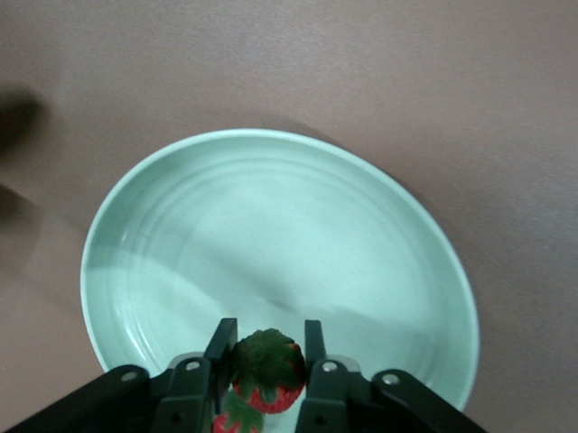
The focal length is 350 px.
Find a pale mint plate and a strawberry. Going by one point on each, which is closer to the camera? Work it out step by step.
Pale mint plate: pixel (269, 229), depth ≈ 17.5 cm
Strawberry: pixel (267, 358), depth ≈ 13.4 cm
Compare the depths: 13.4 < 17.5
Answer: strawberry
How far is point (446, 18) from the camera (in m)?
0.139
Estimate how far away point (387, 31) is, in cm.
14.5
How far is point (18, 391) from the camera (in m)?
0.263
